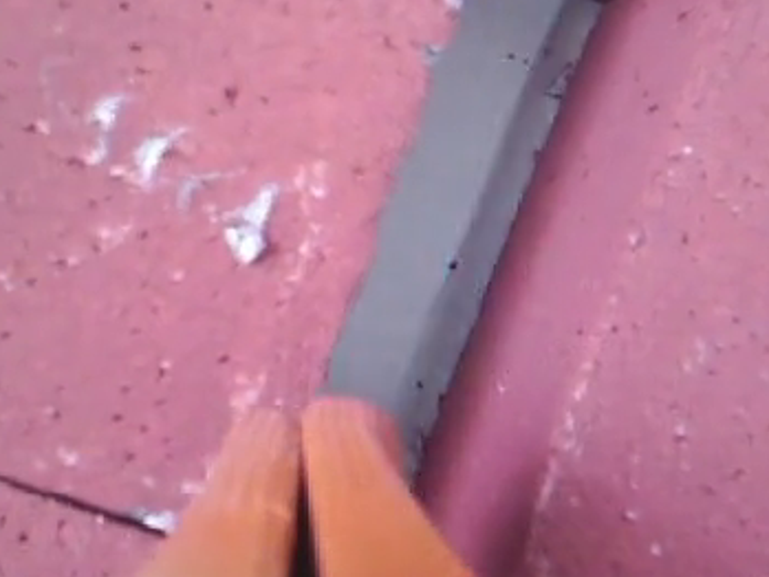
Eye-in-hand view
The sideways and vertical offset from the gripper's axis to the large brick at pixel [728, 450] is 6.5 centimeters right and 2.3 centimeters down.
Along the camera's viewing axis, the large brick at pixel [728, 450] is 16.8 centimeters out.
